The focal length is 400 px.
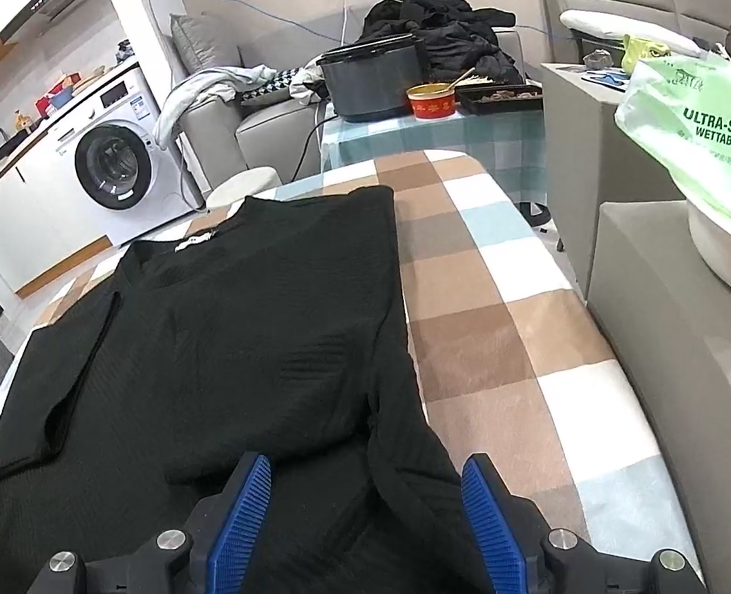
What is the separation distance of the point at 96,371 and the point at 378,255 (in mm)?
318

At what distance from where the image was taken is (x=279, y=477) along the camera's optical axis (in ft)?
0.665

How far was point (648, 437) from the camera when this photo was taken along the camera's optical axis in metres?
0.165

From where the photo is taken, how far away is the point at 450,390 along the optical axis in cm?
22.5

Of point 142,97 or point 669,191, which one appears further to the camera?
point 142,97

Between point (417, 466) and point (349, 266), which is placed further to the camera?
point (349, 266)

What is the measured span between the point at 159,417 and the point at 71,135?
7.906ft

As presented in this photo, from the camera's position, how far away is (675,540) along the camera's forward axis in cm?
11.9

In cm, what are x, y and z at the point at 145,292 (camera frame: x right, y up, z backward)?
(-26.9, 1.5, -43.6)

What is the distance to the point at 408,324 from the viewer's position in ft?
0.906

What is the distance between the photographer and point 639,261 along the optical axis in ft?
0.668

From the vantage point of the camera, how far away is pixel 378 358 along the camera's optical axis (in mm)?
226

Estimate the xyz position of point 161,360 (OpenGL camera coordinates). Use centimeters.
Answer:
(-19.0, -5.3, -33.0)

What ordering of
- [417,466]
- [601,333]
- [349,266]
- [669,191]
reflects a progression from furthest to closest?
[669,191] → [349,266] → [601,333] → [417,466]

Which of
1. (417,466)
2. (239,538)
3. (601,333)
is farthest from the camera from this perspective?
(601,333)

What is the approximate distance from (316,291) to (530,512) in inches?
10.36

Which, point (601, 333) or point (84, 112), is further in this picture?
point (84, 112)

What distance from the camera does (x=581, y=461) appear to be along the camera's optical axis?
169 millimetres

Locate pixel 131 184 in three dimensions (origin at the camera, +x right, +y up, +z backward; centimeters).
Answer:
(-135.5, 72.4, -198.4)

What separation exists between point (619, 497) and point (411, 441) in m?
0.113

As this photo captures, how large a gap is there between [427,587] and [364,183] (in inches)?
17.11

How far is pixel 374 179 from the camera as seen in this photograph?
0.483 meters

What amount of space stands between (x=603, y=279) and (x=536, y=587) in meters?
0.262
